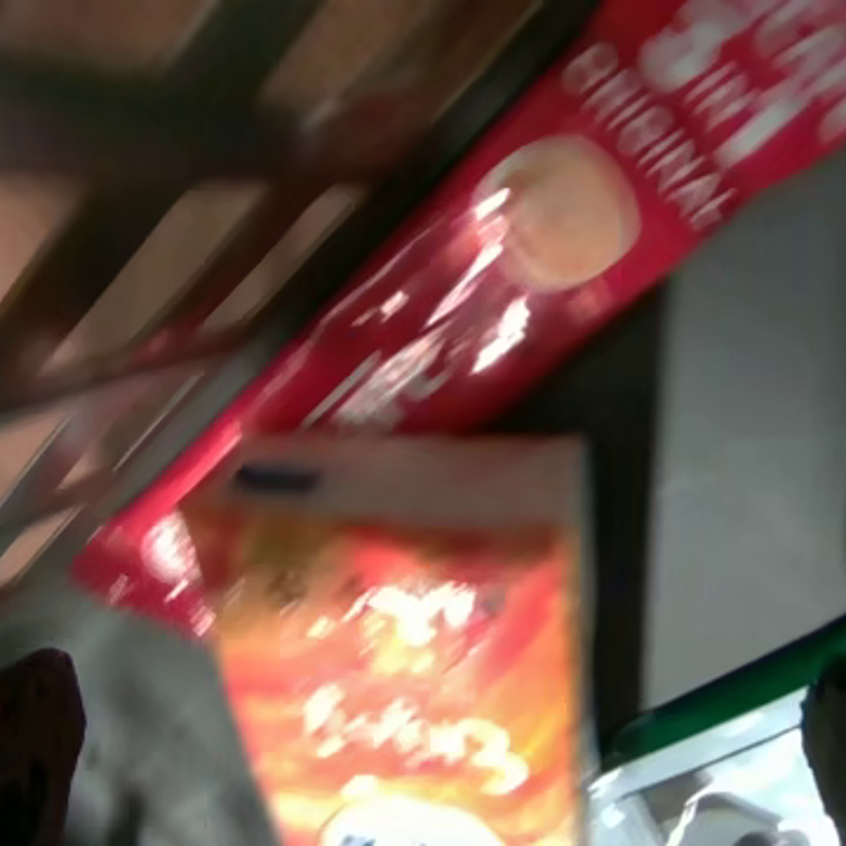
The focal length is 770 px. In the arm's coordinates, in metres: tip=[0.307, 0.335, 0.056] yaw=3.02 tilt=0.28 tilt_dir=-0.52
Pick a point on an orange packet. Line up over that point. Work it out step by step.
Orange packet: at (410, 659)
Going straight down, the gripper lands at: (433, 683)
Error right in the picture ≈ -0.003 m
Error up in the picture ≈ 0.003 m
Picture right, in the arm's axes = (cos(yaw), sin(yaw)) = (cos(3.02), sin(3.02)) = (-0.993, 0.121)
Picture up, in the arm's axes = (-sin(yaw), cos(yaw)) = (-0.121, -0.993)
Move = error right × picture right + error up × picture up = -0.003 × (-0.993, 0.121) + 0.003 × (-0.121, -0.993) = (0.003, -0.003) m
Goal = tip + move = (0.307, 0.335) + (0.003, -0.003) = (0.310, 0.332) m
Length of the move = √(0.003² + (-0.003)²) = 0.004 m
Lined up already (within 0.02 m)? 0.004 < 0.02, so yes
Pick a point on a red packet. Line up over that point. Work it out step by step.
Red packet: at (621, 191)
Going straight down, the gripper lands at: (433, 683)
Error right in the picture ≈ 0.017 m
Error up in the picture ≈ 0.058 m
Picture right, in the arm's axes = (cos(yaw), sin(yaw)) = (cos(3.02), sin(3.02)) = (-0.993, 0.121)
Picture up, in the arm's axes = (-sin(yaw), cos(yaw)) = (-0.121, -0.993)
Move = error right × picture right + error up × picture up = 0.017 × (-0.993, 0.121) + 0.058 × (-0.121, -0.993) = (-0.024, -0.056) m
Goal = tip + move = (0.307, 0.335) + (-0.024, -0.056) = (0.283, 0.279) m
Length of the move = √((-0.024)² + (-0.056)²) = 0.061 m
Lined up already (within 0.02 m)? 0.061 ≥ 0.02, so no
